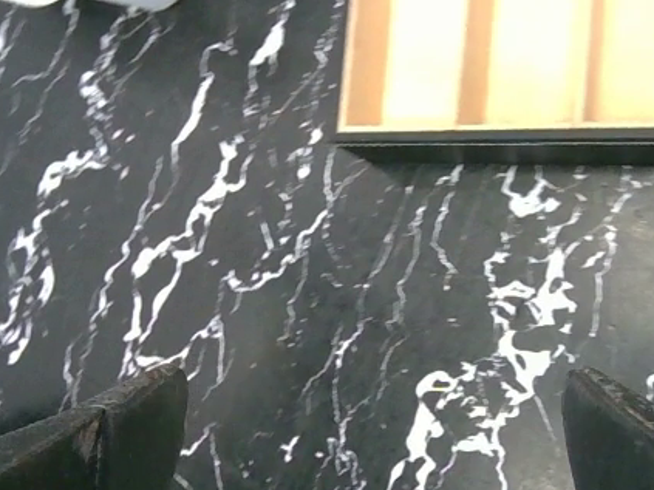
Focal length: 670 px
1. camera distance: point <167, 382> less than point <368, 354>?
Yes.
2. From where this photo was taken, how far away is point <181, 322>? Report lengths in centimetres.
Measured from the camera, point <181, 322> is 44.0 centimeters away.
3. For this image, determine the depth of point <257, 158>. Report lengths in centimetres.
Along the camera's viewing axis, point <257, 158> is 42.6 centimeters out.
